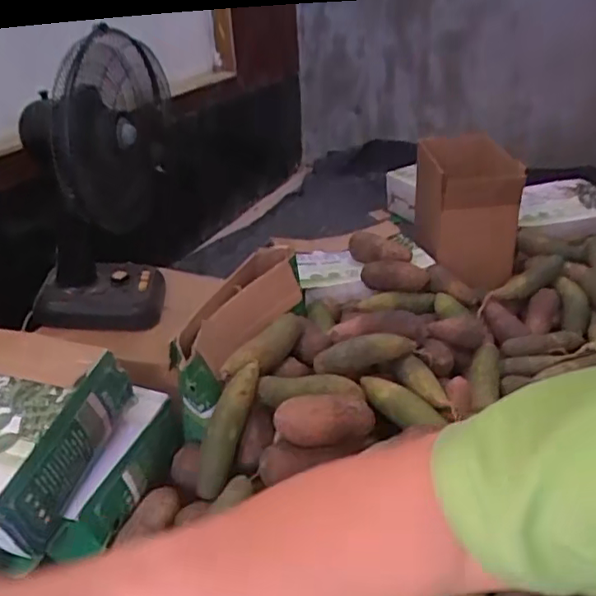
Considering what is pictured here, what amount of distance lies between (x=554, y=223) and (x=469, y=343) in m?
0.63

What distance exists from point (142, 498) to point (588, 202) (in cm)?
151.9

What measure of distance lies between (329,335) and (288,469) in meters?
0.32

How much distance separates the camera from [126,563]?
0.771ft

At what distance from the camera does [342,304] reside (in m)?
1.44

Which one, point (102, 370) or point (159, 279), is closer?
point (102, 370)

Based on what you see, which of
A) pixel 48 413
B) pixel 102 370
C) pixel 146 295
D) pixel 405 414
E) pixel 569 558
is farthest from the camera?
pixel 146 295

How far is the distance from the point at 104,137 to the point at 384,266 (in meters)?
0.68

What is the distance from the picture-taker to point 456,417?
101.4cm

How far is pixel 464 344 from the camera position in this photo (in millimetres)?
1236

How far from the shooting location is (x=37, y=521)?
78.3cm

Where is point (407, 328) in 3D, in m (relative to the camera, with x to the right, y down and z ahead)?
(0.219, 0.061, 1.199)

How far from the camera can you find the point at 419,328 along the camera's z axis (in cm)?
120.9

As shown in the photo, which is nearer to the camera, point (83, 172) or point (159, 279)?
point (83, 172)

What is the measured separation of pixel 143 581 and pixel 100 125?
0.90 m

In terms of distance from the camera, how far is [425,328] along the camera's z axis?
3.990 feet

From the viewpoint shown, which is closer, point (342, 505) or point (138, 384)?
point (342, 505)

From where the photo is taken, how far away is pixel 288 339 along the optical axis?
104.7 centimetres

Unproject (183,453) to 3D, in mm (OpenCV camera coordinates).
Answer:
(-199, 271, 1053)

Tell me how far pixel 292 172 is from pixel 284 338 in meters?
1.40

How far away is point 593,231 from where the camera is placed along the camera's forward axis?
167.0cm

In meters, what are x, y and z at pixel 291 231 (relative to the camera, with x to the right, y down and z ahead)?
(-0.026, -0.278, 2.524)

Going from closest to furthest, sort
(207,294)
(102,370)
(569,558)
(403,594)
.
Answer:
1. (569,558)
2. (403,594)
3. (102,370)
4. (207,294)
